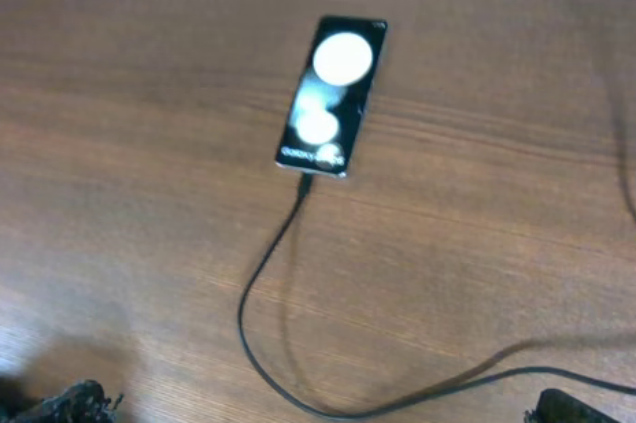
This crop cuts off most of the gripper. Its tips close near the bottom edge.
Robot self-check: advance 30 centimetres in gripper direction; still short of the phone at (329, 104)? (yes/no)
Yes
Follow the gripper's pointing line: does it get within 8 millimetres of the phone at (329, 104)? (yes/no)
No
